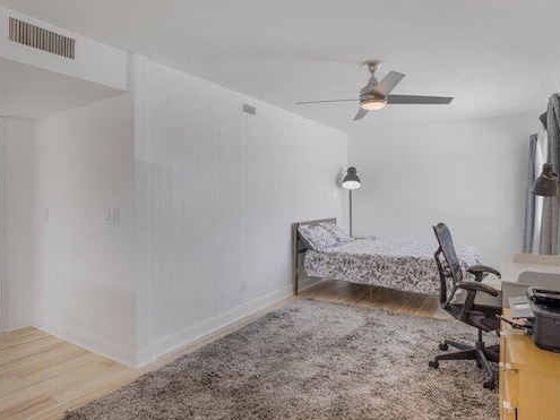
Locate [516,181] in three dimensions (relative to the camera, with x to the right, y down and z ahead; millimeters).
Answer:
(3239, -386, 5146)

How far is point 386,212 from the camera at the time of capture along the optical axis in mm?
6071

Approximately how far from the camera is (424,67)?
125 inches

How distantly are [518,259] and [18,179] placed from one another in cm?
465

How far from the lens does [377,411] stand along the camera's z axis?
2.13m

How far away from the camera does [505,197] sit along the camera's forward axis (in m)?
5.21

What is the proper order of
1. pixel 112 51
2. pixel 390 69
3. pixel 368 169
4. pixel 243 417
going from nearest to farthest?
1. pixel 243 417
2. pixel 112 51
3. pixel 390 69
4. pixel 368 169

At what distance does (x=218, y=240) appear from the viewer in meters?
3.53

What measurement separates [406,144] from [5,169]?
208 inches

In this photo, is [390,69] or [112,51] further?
[390,69]

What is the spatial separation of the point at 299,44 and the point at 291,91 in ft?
3.67

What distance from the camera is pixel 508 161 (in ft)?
17.0

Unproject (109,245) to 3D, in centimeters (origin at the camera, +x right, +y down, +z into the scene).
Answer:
(-138, 28, 288)

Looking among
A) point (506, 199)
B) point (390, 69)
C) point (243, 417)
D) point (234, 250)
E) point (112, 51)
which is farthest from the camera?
point (506, 199)

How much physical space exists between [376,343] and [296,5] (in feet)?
8.62

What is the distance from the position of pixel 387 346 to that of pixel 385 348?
4cm

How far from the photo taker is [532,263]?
3041 mm

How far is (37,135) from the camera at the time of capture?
3475 millimetres

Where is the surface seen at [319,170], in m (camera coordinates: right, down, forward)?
(0.58, -0.59, 5.47)

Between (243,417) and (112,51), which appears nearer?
(243,417)

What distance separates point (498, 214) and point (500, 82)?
2.29 m

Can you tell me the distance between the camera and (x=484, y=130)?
17.5 ft
